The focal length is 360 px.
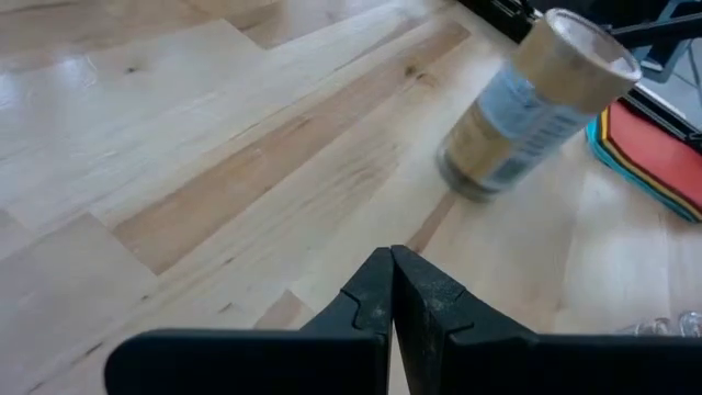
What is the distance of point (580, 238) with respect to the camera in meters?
0.273

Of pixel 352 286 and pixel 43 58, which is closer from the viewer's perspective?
pixel 352 286

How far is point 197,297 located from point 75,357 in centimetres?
4.4

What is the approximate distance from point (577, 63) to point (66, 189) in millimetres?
247

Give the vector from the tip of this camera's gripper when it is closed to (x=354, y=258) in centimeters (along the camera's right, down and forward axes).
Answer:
(-0.9, 1.2, 8.2)

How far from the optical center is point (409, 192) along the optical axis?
0.235 meters

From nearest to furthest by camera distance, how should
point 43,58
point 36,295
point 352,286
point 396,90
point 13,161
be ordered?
point 352,286
point 36,295
point 13,161
point 43,58
point 396,90

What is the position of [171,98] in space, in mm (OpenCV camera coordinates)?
(-106, -60, 206)

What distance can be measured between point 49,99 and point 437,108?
26.0cm

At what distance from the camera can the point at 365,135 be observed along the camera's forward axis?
0.250 metres

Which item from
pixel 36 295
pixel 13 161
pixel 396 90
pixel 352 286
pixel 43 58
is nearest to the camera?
pixel 352 286

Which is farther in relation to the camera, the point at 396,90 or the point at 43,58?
the point at 396,90

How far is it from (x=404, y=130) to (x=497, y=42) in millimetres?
260

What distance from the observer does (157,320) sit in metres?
0.141

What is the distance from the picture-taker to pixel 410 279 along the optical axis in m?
0.080

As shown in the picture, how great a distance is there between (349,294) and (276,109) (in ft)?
0.607

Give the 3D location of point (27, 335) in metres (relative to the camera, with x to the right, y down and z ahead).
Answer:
(-0.115, 0.048, 0.125)

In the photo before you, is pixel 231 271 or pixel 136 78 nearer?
pixel 231 271

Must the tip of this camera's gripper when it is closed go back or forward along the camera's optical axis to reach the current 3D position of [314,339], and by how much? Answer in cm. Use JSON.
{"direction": "back", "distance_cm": 7.5}

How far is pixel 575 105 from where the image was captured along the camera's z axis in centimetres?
18.8

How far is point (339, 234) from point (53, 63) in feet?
0.594

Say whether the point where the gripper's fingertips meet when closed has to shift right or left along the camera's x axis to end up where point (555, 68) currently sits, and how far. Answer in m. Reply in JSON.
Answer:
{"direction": "right", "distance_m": 0.093}

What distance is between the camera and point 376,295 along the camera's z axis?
0.236 ft

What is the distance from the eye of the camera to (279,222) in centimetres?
18.6

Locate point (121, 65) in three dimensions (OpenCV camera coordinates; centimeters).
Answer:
(-13.7, -7.9, 20.7)

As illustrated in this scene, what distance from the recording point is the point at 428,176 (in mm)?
250

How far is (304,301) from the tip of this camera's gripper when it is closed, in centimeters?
7.3
